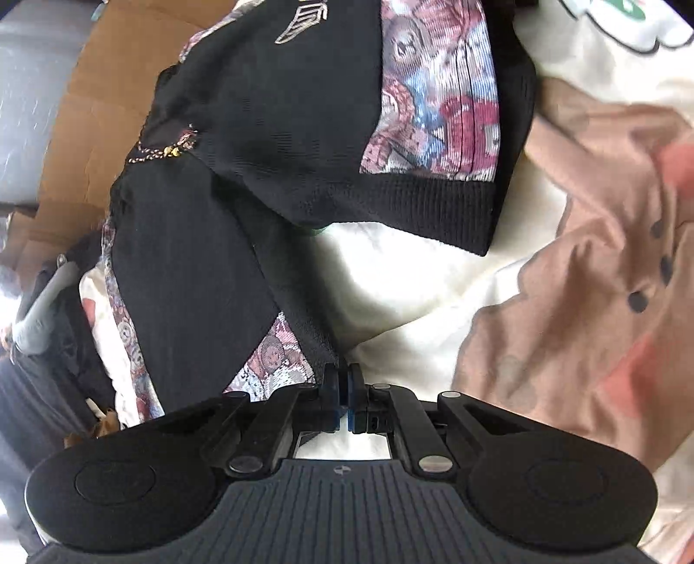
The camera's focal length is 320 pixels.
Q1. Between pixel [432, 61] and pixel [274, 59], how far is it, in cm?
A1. 14.5 cm

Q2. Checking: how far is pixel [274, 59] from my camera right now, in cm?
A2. 21.7 cm

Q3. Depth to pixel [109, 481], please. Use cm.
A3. 4.1 cm

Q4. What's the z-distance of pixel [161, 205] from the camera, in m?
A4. 0.318 m

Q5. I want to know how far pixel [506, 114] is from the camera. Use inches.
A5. 5.0 in

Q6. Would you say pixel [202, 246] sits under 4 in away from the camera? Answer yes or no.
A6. no

